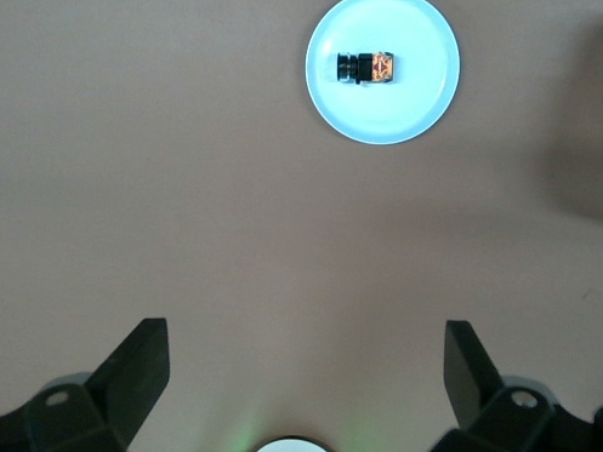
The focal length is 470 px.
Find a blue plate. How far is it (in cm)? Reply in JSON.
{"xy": [382, 18], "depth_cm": 56.7}
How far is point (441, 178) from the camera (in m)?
0.611
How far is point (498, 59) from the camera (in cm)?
57.9
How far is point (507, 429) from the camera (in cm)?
9.4
